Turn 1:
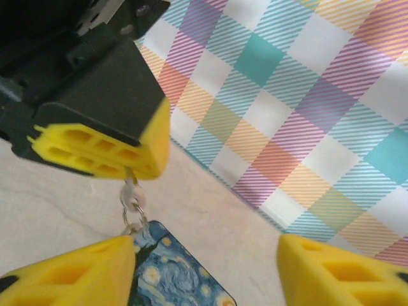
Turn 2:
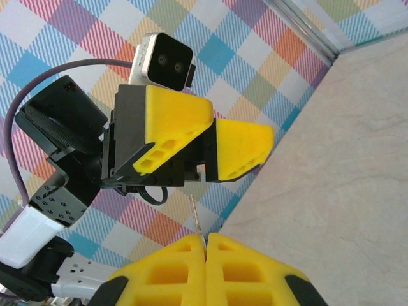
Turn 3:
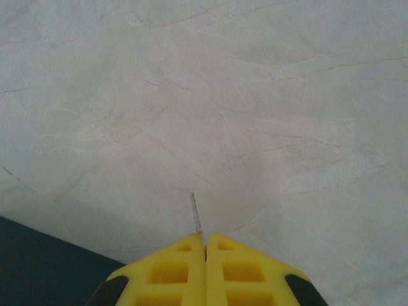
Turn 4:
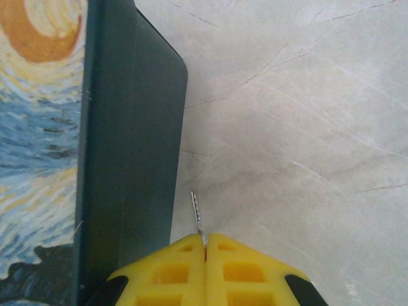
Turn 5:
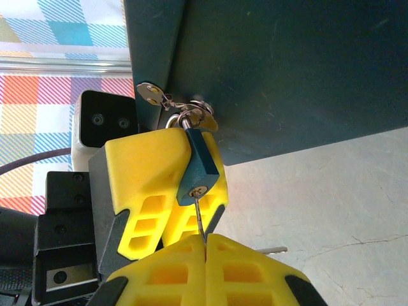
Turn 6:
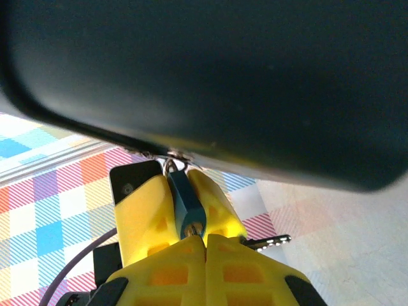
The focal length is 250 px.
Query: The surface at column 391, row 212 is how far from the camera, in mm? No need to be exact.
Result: Around 151 mm.
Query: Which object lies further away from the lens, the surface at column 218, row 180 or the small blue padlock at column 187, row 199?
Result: The surface at column 218, row 180.
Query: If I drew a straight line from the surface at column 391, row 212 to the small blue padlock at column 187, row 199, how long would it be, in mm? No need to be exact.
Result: Around 134 mm.
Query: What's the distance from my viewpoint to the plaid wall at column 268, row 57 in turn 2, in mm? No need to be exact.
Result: Around 777 mm.
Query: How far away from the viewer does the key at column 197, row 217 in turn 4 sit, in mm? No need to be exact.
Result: Around 125 mm.
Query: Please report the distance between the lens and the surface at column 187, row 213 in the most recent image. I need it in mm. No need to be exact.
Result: Around 94 mm.
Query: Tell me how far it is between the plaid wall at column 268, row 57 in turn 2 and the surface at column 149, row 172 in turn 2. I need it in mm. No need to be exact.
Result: Around 727 mm.
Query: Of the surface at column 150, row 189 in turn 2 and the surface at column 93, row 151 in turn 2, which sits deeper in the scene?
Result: The surface at column 150, row 189 in turn 2.
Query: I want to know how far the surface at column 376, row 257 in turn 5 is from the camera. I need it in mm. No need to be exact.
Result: Around 140 mm.
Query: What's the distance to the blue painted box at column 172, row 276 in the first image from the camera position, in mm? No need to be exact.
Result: Around 330 mm.
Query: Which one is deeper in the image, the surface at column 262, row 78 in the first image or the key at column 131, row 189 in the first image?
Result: The surface at column 262, row 78 in the first image.
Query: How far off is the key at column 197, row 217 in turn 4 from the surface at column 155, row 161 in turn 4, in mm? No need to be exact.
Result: Around 46 mm.
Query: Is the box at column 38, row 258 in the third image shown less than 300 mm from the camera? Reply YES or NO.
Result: YES.
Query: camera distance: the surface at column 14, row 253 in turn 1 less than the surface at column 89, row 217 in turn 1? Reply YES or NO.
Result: YES.
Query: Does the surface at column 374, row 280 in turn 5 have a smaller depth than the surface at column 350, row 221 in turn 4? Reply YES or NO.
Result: NO.
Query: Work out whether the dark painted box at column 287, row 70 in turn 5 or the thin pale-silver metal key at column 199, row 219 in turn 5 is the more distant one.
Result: The thin pale-silver metal key.
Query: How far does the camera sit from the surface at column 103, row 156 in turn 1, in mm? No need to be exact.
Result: Around 113 mm.
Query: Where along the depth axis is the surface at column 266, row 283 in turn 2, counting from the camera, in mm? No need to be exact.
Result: Around 61 mm.
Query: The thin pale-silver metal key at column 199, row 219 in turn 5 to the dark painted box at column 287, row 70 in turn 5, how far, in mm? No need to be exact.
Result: Around 65 mm.
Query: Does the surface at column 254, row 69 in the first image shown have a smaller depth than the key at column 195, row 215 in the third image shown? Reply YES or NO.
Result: NO.
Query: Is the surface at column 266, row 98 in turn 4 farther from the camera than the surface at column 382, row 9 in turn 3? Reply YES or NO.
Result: NO.
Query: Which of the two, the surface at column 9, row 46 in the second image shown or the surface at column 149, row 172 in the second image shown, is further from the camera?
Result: The surface at column 9, row 46 in the second image shown.
